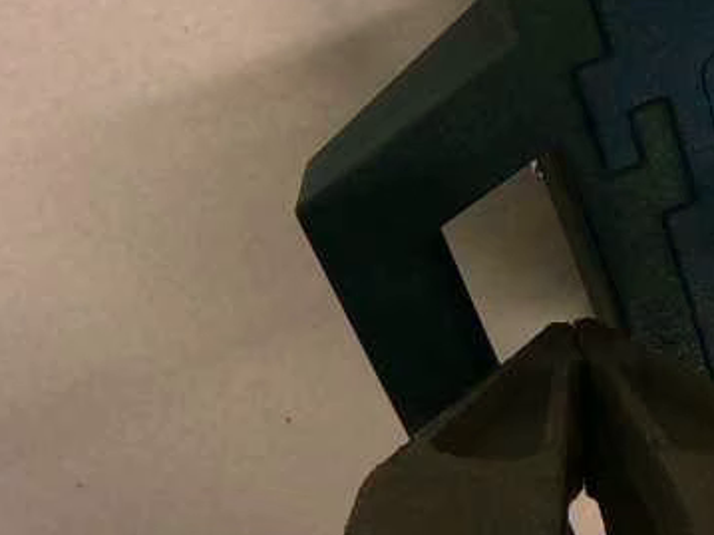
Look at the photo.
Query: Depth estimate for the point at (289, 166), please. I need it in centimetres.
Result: It's about 20.4 cm away.
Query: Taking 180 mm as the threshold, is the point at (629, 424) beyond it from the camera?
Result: No.
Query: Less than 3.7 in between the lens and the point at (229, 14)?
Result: No.
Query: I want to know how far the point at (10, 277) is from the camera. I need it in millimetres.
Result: 219 mm.
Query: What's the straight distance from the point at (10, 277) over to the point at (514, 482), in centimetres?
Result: Roughly 16.6 cm.
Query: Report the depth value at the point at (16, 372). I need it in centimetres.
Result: The camera is 23.0 cm from the point at (16, 372).
